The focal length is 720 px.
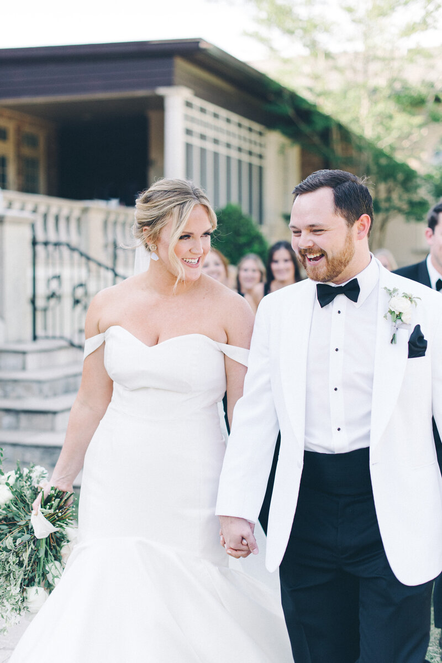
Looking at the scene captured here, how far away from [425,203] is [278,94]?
187 inches

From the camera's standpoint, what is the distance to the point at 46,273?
35.8 feet

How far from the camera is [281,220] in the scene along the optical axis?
19.7m

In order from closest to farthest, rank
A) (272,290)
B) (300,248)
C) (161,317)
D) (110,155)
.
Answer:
(300,248) < (161,317) < (272,290) < (110,155)

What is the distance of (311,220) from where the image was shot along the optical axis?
2.58 m

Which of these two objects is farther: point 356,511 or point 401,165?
point 401,165

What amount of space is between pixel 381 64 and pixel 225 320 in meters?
15.9

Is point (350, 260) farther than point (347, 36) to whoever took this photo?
No

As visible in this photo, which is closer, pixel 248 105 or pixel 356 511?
pixel 356 511

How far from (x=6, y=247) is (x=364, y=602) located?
6440mm

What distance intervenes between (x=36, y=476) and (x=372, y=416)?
1.76 meters

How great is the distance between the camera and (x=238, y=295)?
3213mm

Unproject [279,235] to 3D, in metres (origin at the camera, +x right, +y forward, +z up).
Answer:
(1.60, 19.78, 2.63)

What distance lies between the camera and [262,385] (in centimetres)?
279

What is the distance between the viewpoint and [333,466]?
262 centimetres

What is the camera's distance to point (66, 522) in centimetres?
330

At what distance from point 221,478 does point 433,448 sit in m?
0.81

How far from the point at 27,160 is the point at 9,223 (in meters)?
11.7

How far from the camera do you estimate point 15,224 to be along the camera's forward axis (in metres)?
8.13

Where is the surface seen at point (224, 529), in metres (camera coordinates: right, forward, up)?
(0.01, 2.79, -0.77)

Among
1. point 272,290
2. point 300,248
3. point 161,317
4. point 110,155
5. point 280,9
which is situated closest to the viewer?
point 300,248

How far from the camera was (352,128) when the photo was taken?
1748 cm

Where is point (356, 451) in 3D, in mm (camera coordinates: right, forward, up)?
(490, 2613, -435)
